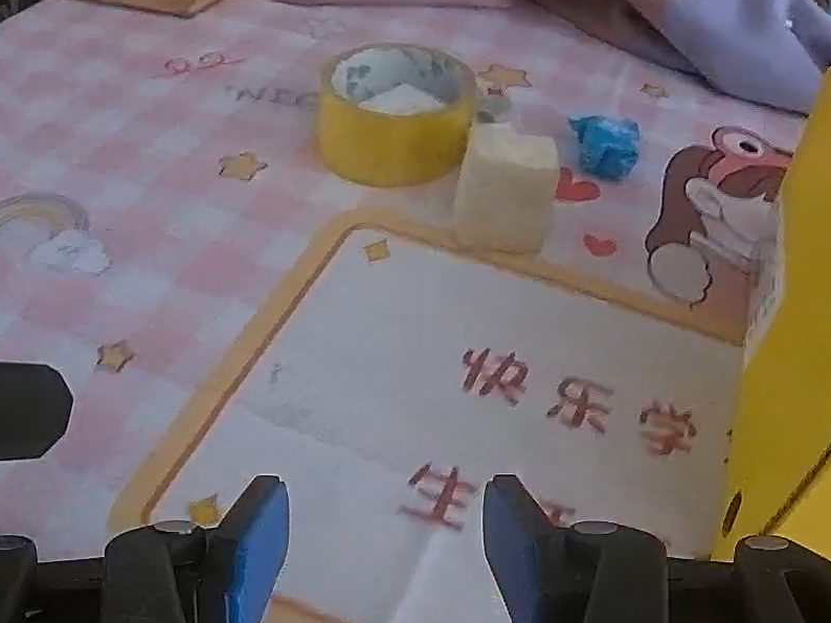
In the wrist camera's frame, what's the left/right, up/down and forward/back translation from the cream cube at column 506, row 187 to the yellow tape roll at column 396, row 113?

left by 4.9 centimeters, up by 4.2 centimeters, forward by 3.3 centimeters

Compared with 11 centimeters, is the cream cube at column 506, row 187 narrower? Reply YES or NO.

YES

